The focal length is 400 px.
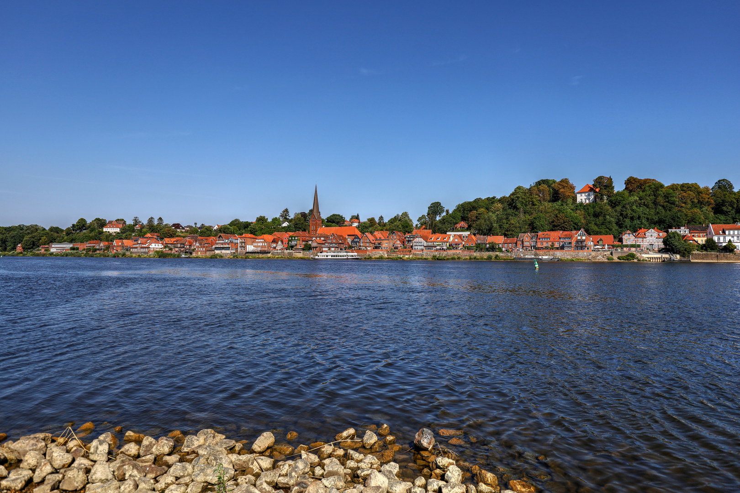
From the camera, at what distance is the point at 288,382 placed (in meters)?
12.4

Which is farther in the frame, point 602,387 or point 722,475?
point 602,387

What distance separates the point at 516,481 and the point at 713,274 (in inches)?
3099

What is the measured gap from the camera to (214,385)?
12.1 metres

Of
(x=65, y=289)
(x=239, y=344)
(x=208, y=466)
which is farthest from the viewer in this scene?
(x=65, y=289)

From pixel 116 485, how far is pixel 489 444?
281 inches

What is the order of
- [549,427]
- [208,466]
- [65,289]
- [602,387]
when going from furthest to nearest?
[65,289] → [602,387] → [549,427] → [208,466]

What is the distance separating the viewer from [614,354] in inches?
628

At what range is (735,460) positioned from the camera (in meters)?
8.12

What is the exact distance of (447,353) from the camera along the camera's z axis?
52.5 ft

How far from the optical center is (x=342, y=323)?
22.3m

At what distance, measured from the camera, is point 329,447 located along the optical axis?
315 inches

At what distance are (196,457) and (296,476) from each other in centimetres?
216

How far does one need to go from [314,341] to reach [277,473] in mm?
10810

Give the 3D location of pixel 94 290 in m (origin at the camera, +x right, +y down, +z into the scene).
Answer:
(-26.86, 4.25, 38.66)

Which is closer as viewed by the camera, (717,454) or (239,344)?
(717,454)

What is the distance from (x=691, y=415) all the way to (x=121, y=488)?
13022mm

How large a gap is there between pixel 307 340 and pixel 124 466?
11158mm

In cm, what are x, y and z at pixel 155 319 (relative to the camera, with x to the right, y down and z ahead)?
(-1243, 425, 2300)

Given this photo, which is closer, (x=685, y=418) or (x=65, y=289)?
(x=685, y=418)

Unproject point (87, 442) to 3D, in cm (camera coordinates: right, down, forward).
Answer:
(-609, 422, 855)

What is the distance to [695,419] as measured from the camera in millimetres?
10039

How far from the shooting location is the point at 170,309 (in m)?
26.9
